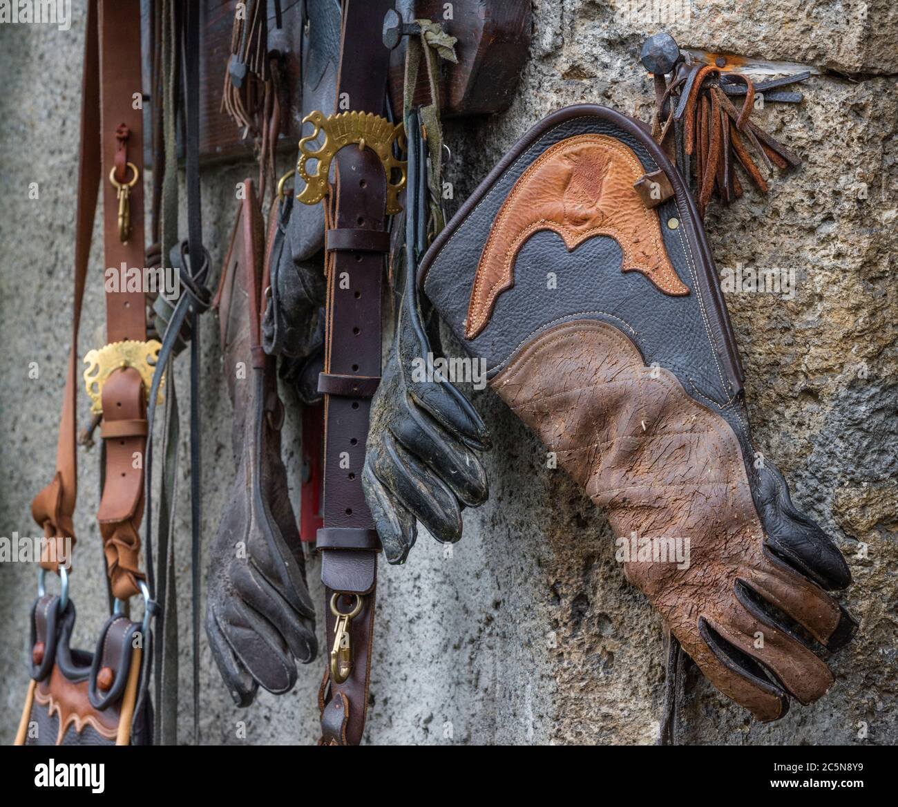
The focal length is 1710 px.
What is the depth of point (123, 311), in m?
1.43
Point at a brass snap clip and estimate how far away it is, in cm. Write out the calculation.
Pixel: (342, 640)
Edge pixels: (338, 683), (352, 595)
Size in pixels = sqrt((352 - 338)^2 + (683 - 595)^2) = 89 px
Physical size ≈ 6.0 cm
Depth = focal length * physical size / size in pixels = 1710 * 6.0 / 89 = 115.3 cm
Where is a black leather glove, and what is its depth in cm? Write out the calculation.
Pixel: (419, 412)
Edge pixels: (405, 556), (412, 118)
Size in pixels = sqrt((412 - 405)^2 + (556 - 118)^2) = 438 px
Physical size ≈ 28.1 cm
Depth = focal length * physical size / size in pixels = 1710 * 28.1 / 438 = 109.7 cm
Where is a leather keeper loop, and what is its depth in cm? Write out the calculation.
Pixel: (356, 241)
Edge pixels: (326, 240), (389, 241)
Size in pixels = sqrt((389 - 326)^2 + (241 - 240)^2) = 63 px
Physical size ≈ 4.3 cm
Depth = focal length * physical size / size in pixels = 1710 * 4.3 / 63 = 116.7 cm
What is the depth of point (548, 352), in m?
1.07
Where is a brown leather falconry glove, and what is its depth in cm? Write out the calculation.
Pixel: (643, 394)
Edge pixels: (517, 146), (800, 699)
Size in pixels = sqrt((800 - 517)^2 + (699 - 146)^2) = 621 px
Physical size ≈ 37.8 cm
Depth = focal length * physical size / size in pixels = 1710 * 37.8 / 621 = 104.1 cm
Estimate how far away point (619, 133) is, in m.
1.05
